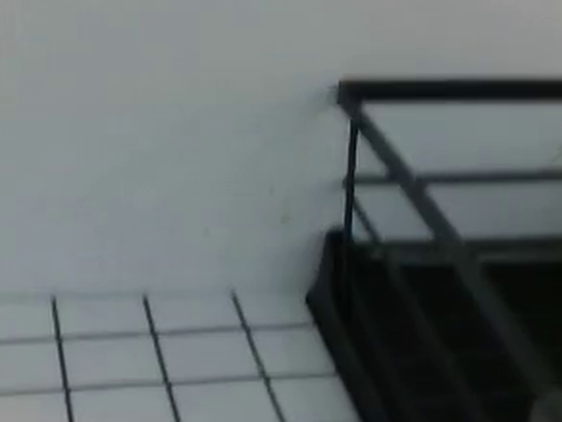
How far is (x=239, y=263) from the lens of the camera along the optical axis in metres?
0.603

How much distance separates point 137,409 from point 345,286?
12.0 cm

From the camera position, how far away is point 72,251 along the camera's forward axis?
57.6 cm

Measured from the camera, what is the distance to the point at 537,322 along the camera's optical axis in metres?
0.595

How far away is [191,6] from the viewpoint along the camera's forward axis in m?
0.525

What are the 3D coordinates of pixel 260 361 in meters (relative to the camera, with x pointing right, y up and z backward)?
(-0.010, -0.072, -0.565)

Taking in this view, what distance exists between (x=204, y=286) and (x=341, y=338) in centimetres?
8.4

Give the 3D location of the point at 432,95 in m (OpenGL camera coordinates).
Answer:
(0.073, 0.056, -0.578)

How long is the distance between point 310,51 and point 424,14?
5.6cm

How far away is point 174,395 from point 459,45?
21.5 centimetres

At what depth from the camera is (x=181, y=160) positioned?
1.850ft

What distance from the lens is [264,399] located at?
53.8 centimetres

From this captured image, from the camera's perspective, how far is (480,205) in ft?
2.059

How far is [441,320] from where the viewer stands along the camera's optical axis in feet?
1.927

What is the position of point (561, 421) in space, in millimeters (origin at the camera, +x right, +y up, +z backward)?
(25, -19, -109)

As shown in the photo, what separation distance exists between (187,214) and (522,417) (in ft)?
0.597

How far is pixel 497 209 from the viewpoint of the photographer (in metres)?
0.631

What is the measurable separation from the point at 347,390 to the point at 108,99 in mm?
175
